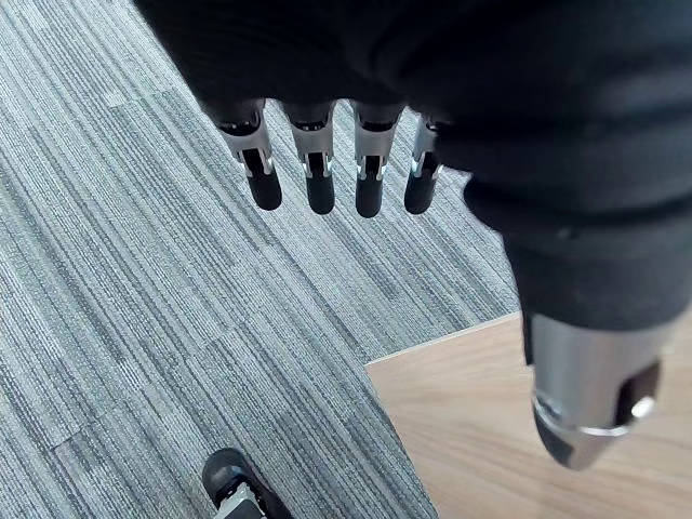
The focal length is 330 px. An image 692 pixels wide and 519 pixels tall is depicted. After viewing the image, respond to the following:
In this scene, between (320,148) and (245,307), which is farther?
(245,307)

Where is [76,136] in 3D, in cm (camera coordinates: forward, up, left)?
(54.6, 22.1, 46.7)

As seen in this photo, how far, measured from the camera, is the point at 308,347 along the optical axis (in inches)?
20.96

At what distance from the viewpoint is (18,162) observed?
50.7cm

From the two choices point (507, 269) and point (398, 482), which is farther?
point (507, 269)

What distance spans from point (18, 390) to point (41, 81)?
20.32 inches

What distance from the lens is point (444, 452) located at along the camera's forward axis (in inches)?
13.55

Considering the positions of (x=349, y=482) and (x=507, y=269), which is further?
(x=507, y=269)

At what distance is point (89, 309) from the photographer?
18.50 inches

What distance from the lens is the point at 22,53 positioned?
567 millimetres

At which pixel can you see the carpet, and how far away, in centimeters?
(162,270), 51.4 centimeters

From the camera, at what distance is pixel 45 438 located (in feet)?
1.342

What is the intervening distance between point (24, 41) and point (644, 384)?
0.939 meters

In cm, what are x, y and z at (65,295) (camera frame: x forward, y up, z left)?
(46.7, -3.8, 41.4)

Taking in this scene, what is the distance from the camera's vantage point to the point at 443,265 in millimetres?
659

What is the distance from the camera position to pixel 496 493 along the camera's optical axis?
28.6 centimetres

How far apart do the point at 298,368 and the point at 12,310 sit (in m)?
0.397

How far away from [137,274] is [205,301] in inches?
4.25
